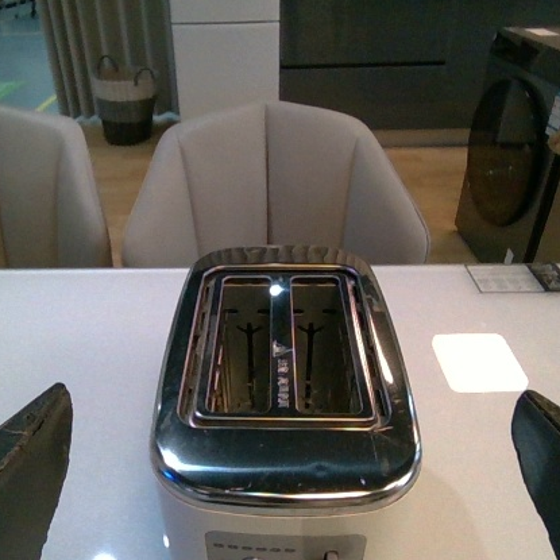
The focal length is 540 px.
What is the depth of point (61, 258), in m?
0.952
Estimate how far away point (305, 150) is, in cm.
90.2
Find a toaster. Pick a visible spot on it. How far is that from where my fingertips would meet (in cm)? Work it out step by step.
Where the fingertips would meet: pixel (288, 405), depth ≈ 10.0 cm
Toaster: pixel (288, 441), depth ≈ 27.9 cm
Ahead = object depth − fingertip depth = 27.9 − 10.0 = 17.9 cm
Right of the fingertips ≈ 1.4 cm
Down from the fingertips ≈ 5.9 cm
Total distance = √(ahead² + right² + down²) = √(17.9² + 1.4² + 5.9²) = 18.9 cm
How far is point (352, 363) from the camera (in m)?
0.338
